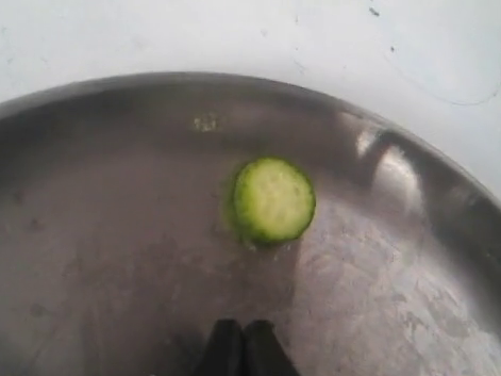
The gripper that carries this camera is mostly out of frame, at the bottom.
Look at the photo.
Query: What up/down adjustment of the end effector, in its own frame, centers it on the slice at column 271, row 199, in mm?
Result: Shift 28 mm up.
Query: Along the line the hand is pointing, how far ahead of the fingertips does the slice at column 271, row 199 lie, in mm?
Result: Estimated 34 mm.
